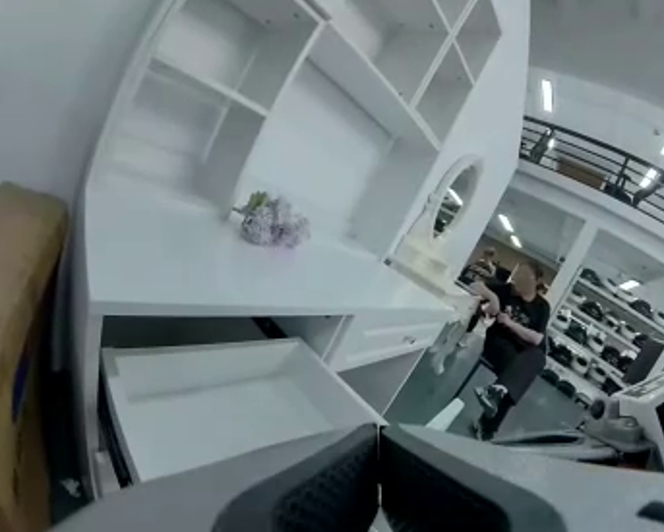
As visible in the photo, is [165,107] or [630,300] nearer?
[165,107]

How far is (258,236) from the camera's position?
0.573 metres

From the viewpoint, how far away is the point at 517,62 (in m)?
1.604

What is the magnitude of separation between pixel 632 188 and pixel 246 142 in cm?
541.2

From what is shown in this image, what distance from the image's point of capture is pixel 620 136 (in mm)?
3337

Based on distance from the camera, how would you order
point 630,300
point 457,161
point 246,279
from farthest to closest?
point 630,300, point 457,161, point 246,279

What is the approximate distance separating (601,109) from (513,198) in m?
2.338

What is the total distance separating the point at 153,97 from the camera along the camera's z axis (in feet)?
2.055

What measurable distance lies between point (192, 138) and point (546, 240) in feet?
16.167

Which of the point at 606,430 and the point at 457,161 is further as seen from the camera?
the point at 457,161

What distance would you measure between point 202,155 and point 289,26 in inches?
15.93

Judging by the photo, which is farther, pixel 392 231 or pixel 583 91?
pixel 583 91

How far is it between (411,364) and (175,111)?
109.9 cm

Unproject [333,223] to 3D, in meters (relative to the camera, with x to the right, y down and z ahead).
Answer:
(0.007, -0.181, 1.237)

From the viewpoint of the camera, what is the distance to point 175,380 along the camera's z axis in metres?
0.382

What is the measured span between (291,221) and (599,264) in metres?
5.259

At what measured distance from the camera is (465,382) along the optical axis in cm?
193.9

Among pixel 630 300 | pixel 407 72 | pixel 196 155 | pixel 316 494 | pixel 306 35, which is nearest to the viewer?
pixel 316 494

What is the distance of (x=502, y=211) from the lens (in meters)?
4.355

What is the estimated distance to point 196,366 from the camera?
0.401 meters

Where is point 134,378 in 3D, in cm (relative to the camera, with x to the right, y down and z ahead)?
(-25.8, 13.9, 33.2)

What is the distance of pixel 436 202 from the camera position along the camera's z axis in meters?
1.724

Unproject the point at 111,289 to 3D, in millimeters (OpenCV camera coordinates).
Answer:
(-205, 18, 242)
